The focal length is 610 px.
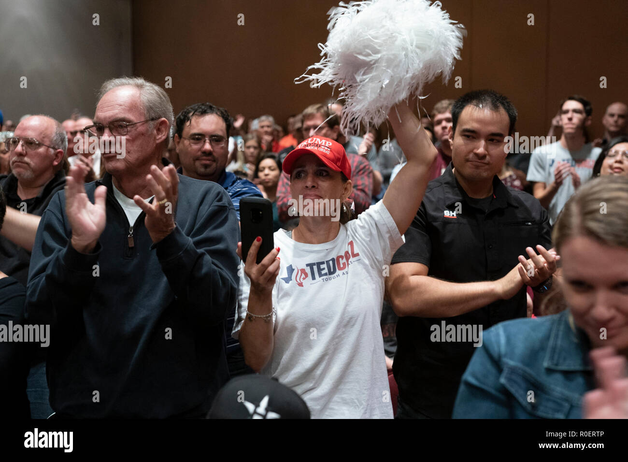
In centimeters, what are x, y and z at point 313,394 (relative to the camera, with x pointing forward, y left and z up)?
(164, 0, -44)

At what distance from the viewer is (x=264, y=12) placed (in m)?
7.82

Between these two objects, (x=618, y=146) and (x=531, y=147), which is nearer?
(x=618, y=146)

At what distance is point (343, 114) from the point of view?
175 cm

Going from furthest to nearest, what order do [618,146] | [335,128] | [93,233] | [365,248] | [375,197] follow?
[375,197] > [335,128] > [618,146] > [365,248] > [93,233]

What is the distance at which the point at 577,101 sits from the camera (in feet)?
15.0

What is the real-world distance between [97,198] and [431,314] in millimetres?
1008

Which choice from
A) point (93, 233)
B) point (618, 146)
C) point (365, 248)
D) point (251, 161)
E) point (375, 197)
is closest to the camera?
point (93, 233)

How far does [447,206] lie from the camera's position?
2.01 meters

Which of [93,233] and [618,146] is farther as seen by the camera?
[618,146]

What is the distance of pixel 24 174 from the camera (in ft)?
8.64

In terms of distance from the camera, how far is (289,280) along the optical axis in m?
1.72

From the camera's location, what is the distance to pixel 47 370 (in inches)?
66.0

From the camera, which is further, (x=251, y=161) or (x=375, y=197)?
(x=251, y=161)

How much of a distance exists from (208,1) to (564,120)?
5.19 metres

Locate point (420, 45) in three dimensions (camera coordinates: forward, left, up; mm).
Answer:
(1601, -280, 489)

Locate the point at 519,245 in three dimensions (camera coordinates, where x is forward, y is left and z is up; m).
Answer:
(2.00, -0.68, -0.05)

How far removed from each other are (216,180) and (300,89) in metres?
5.51

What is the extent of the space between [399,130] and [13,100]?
20.5ft

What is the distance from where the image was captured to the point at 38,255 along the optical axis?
170 centimetres

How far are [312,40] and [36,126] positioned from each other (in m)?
5.59

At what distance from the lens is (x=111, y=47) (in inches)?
308

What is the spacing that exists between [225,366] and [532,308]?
3.64 feet
